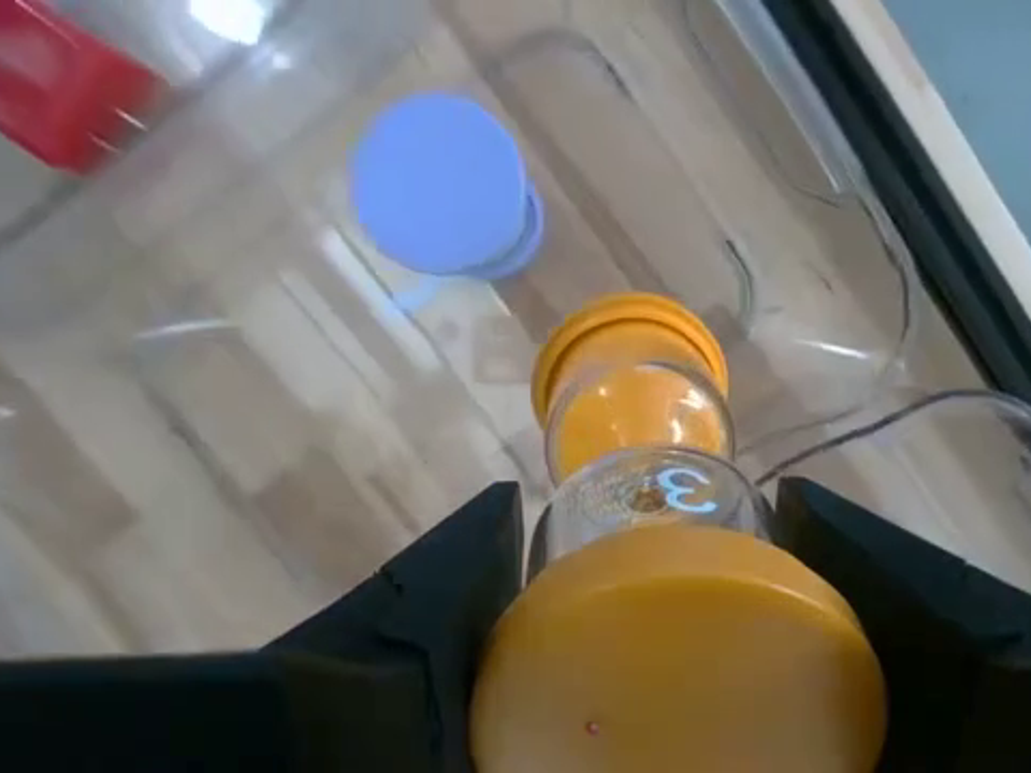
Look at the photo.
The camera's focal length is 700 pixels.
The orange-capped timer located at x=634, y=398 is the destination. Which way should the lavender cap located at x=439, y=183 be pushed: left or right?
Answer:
right
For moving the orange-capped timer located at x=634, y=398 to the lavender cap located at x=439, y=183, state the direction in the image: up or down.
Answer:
up
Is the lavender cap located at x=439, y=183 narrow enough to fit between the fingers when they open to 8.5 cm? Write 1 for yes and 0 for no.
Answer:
1
